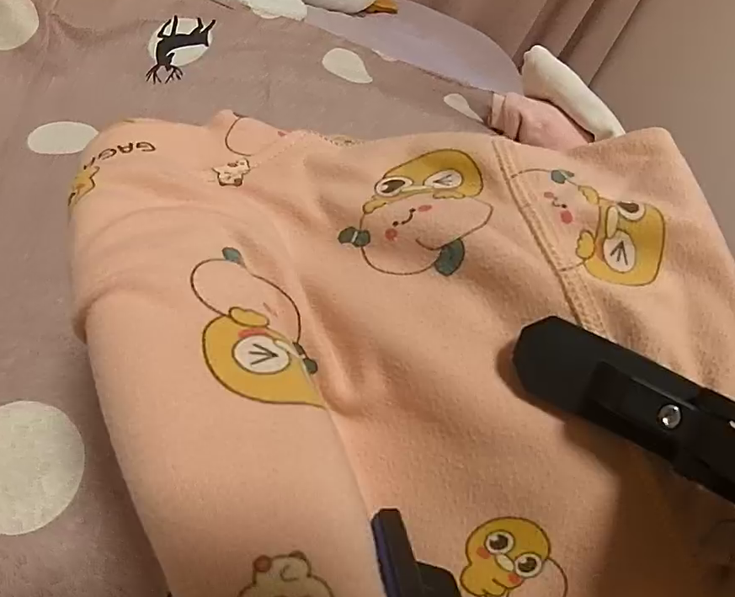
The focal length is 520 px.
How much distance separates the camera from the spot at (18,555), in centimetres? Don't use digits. sixteen centimetres
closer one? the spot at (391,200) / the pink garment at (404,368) the pink garment at (404,368)
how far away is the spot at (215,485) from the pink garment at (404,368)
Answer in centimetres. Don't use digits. six centimetres
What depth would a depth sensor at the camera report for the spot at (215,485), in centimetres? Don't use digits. eight centimetres
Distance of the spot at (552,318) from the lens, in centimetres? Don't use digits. eleven centimetres
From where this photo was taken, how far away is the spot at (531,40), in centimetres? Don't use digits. one hundred thirty-nine centimetres
